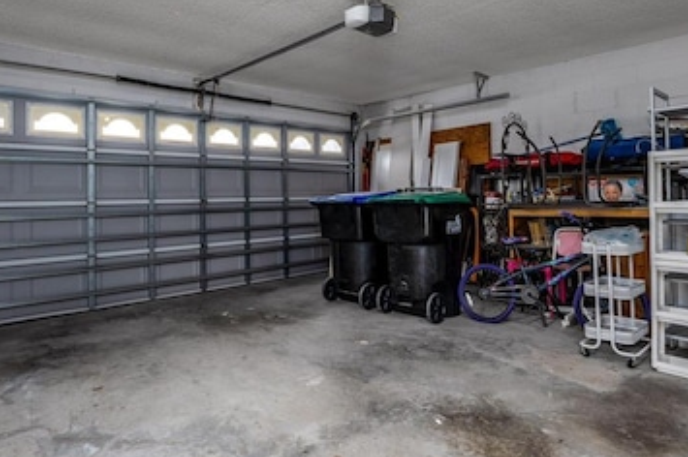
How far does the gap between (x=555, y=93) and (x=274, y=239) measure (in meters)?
4.16

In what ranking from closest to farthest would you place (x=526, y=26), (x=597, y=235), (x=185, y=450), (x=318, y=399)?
(x=185, y=450) < (x=318, y=399) < (x=597, y=235) < (x=526, y=26)

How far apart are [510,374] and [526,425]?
0.68m

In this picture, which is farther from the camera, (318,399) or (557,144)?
(557,144)

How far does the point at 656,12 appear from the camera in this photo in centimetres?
376

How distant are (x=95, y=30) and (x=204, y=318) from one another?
293 centimetres

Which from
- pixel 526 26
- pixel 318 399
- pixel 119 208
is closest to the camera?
pixel 318 399

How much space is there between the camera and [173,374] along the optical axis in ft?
10.5

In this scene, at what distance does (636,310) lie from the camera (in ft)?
12.8

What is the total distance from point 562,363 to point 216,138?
15.5 ft

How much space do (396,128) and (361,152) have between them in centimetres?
76

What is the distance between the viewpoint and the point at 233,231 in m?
6.14

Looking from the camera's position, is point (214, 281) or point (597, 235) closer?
point (597, 235)

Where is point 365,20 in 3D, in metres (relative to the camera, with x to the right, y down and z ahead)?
(0.16, -1.62, 3.38)

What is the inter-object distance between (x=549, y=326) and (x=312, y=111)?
456 centimetres

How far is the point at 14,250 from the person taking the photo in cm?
468

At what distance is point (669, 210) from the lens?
9.67 feet

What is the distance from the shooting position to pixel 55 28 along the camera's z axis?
4.09m

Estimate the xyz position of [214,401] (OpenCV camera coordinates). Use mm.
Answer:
(-748, 980, 2770)

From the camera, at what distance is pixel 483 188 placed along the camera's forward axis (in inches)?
232

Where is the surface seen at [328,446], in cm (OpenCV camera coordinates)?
(-7, 100, 226)

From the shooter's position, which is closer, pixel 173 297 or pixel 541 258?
pixel 541 258

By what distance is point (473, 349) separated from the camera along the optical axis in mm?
3596
